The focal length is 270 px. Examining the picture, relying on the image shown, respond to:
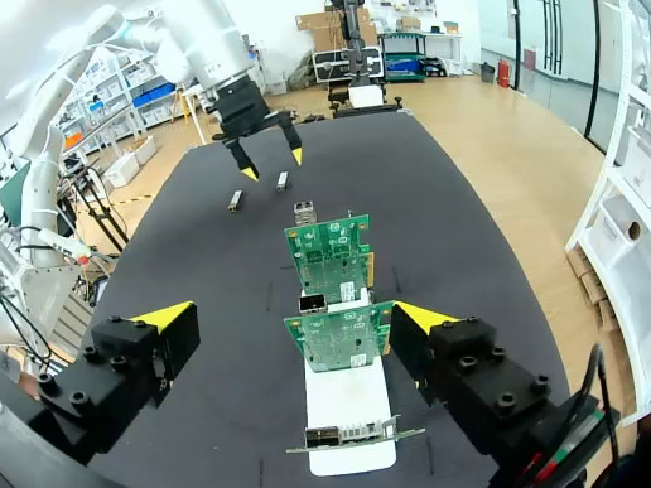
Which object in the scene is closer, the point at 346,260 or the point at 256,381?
the point at 346,260

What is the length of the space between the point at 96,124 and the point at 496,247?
3723 mm

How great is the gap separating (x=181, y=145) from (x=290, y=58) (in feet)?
6.20

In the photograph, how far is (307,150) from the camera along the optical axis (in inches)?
22.79

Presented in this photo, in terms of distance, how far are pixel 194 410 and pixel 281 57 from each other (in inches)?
151.16

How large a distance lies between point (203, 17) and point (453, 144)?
2.09 m

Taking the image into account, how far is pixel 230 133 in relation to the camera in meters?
0.37

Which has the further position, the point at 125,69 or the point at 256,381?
the point at 125,69

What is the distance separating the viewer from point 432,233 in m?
0.37

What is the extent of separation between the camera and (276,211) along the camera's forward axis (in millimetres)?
450

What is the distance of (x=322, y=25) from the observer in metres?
2.38

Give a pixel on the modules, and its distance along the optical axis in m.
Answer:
(281, 180), 0.499 m

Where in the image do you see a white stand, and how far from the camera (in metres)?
[346, 411], 0.225 metres

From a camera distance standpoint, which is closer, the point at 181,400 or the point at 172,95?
the point at 181,400

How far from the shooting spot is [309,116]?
7.989 feet

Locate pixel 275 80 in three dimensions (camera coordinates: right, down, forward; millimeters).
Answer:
(-664, -2267, 3143)

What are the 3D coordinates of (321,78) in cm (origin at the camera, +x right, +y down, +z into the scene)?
(-2.1, -199.5, 278.8)

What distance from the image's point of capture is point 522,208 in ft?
4.34

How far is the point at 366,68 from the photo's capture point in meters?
1.96
